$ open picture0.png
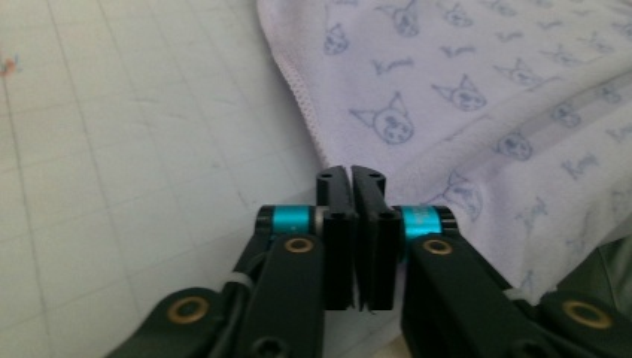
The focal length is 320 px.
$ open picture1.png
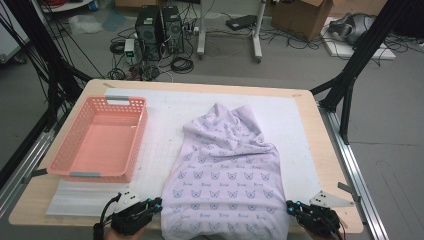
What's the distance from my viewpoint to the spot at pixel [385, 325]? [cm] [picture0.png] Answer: about 9.3 cm
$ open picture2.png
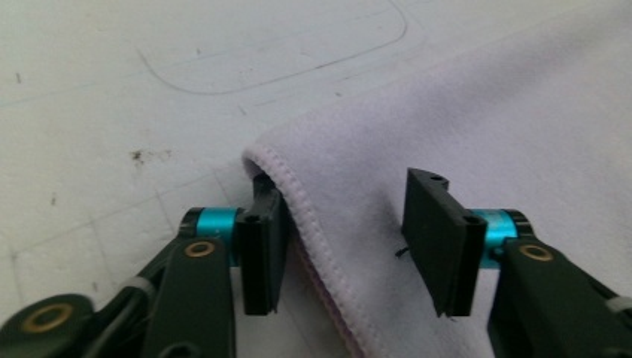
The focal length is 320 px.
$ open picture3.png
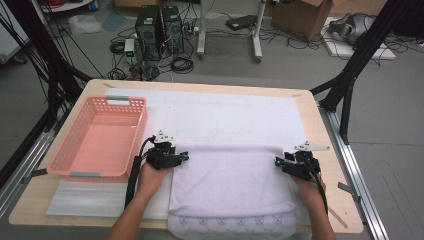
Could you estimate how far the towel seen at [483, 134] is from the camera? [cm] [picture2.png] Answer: about 14.7 cm
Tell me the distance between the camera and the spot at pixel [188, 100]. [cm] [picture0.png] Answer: about 13.3 cm
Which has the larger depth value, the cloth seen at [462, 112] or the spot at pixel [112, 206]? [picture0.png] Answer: the cloth seen at [462, 112]
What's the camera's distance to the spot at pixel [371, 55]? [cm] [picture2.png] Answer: about 16.6 cm
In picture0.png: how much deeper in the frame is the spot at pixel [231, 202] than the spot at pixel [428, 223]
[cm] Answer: about 3.4 cm
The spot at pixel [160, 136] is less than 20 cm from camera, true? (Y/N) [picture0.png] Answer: Y
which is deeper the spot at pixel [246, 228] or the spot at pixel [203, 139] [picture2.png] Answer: the spot at pixel [203, 139]
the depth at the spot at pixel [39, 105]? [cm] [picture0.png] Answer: about 11.6 cm
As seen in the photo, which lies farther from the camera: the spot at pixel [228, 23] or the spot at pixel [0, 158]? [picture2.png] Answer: the spot at pixel [228, 23]
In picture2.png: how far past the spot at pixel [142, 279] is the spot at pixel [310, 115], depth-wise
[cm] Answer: about 4.8 cm
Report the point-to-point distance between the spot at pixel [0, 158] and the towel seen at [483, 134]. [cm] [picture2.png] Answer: about 18.3 cm
